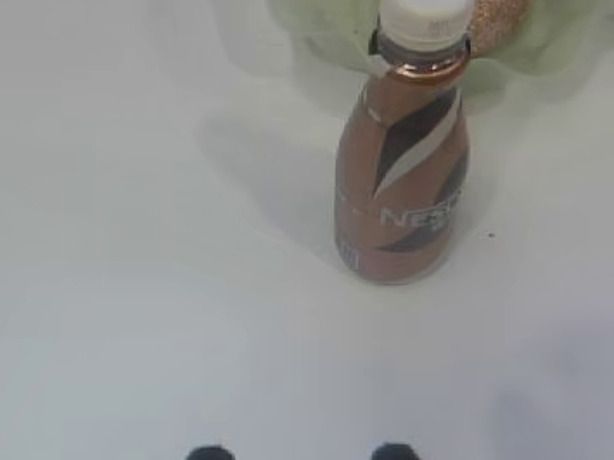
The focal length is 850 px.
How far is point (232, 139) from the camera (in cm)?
47.7
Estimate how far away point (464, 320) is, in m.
0.414
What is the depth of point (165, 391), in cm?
39.9
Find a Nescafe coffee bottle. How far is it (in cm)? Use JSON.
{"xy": [405, 139], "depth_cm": 33.7}
